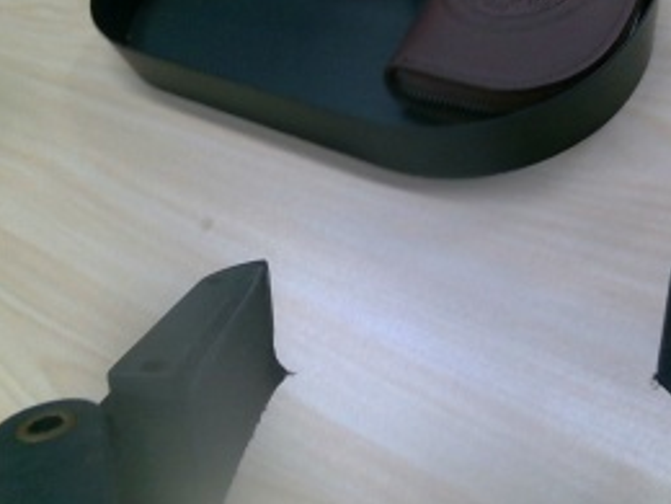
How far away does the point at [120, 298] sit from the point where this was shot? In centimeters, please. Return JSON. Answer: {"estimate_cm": 24.1}
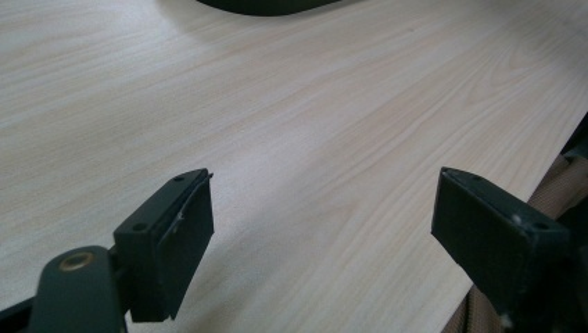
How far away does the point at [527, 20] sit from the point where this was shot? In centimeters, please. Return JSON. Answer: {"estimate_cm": 32.6}
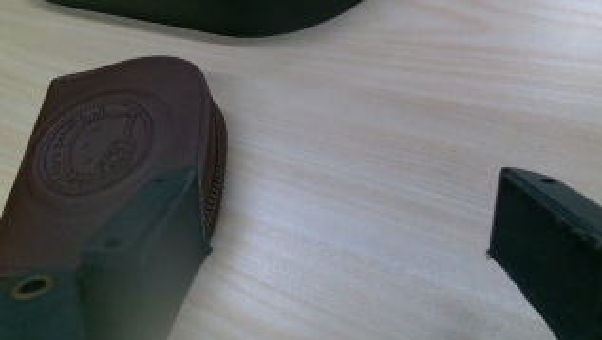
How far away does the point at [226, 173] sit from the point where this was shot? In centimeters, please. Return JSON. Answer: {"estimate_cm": 18.6}
